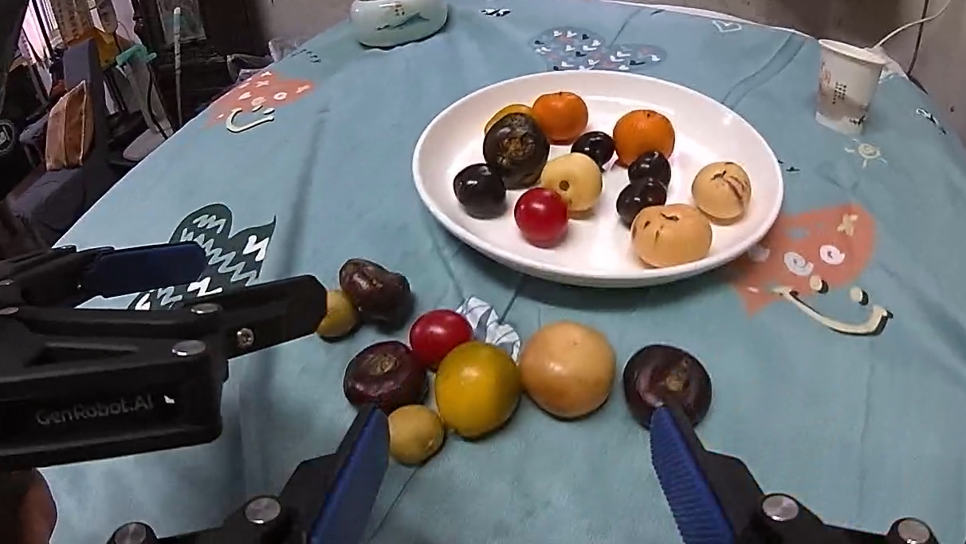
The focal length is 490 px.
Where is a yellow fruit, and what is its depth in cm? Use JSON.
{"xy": [478, 379], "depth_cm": 20.5}
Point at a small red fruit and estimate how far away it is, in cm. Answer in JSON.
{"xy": [438, 332], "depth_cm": 23.4}
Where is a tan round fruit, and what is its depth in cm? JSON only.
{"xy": [567, 361], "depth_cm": 21.5}
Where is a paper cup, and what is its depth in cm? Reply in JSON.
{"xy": [850, 69], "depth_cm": 34.7}
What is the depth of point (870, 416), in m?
0.201
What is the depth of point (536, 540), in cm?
18.5
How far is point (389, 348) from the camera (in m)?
0.238
